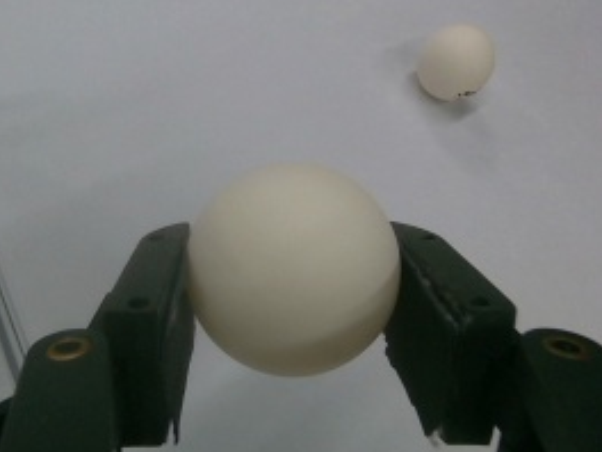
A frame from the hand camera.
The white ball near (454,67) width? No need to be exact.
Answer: 4 centimetres
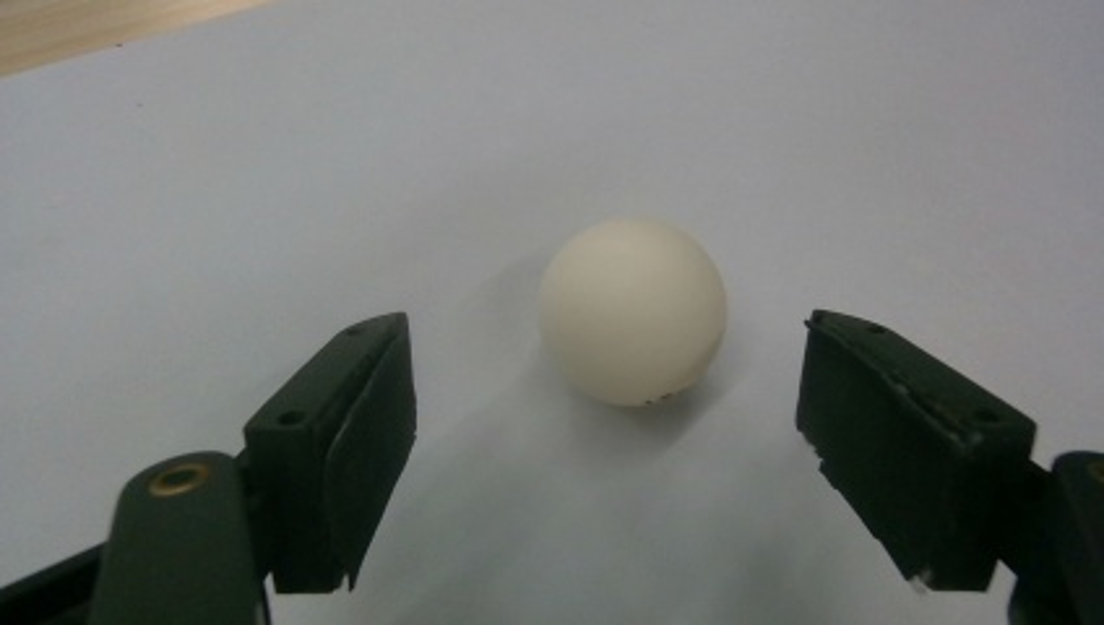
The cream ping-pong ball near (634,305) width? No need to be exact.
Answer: 4 centimetres
